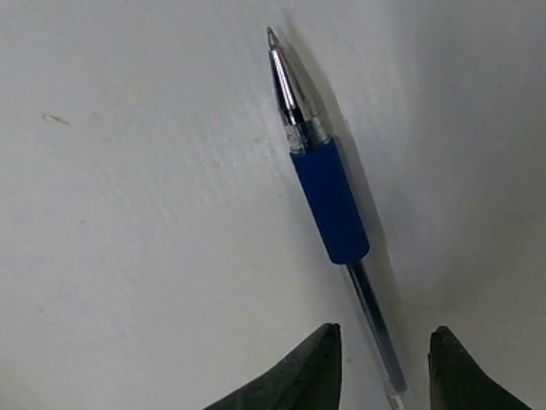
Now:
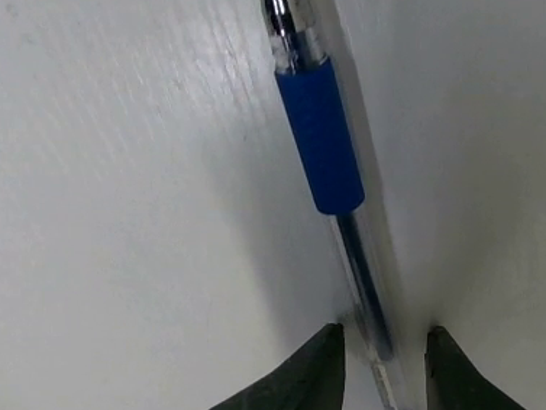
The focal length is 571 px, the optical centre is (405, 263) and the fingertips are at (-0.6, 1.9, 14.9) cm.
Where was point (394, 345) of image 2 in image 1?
[406, 375]
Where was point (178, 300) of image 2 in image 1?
[223, 338]
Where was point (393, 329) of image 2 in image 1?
[403, 360]
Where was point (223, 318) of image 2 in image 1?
[261, 353]
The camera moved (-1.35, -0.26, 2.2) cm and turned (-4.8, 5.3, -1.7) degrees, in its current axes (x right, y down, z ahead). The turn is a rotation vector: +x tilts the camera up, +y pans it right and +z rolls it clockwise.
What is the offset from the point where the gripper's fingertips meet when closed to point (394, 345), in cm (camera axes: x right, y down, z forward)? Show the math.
Same point in image 1: (406, 375)
Lens distortion: small
With the camera's turn undone = (406, 375) rotated by (4.8, -5.3, 1.7) degrees = (351, 326)
Parallax in x = 351 - 394 = -43 px
Pixels from centre = 351 - 405 = -54 px
Depth = (focal length * move right - pixels from centre * move ahead) / parallax = (571 * (-1.35) - (-54) * 2.2) / (-43) = (-770.85 - (-118.8)) / (-43) = -652.05 / (-43) = 15.2 cm
Right of the camera = (x - centre x) * depth / focal length = (394 - 405) * 15.2 / 571 = -0.3 cm
Down from the camera = (y - centre y) * depth / focal length = (345 - 263) * 15.2 / 571 = 2.2 cm
Offset = (right, down, depth) - fingertips = (-0.3, 2.2, 15.2) - (-0.6, 1.9, 14.9) = (0.3, 0.3, 0.3) cm
Is that point where the fingertips would close? yes
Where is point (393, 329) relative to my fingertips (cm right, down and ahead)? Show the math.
Same point in image 1: (403, 360)
Lens distortion: small
With the camera's turn undone = (403, 360) rotated by (4.8, -5.3, 1.7) degrees = (348, 311)
Parallax in x = 348 - 393 = -45 px
Pixels from centre = 348 - 405 = -57 px
Depth = (focal length * move right - pixels from centre * move ahead) / parallax = (571 * (-1.35) - (-57) * 2.2) / (-45) = (-770.85 - (-125.4)) / (-45) = -645.45 / (-45) = 14.3 cm
Right of the camera = (x - centre x) * depth / focal length = (393 - 405) * 14.3 / 571 = -0.3 cm
Down from the camera = (y - centre y) * depth / focal length = (329 - 263) * 14.3 / 571 = 1.7 cm
Offset = (right, down, depth) - fingertips = (-0.3, 1.7, 14.3) - (-0.6, 1.9, 14.9) = (0.3, -0.2, -0.6) cm
Is that point where the fingertips would close? yes
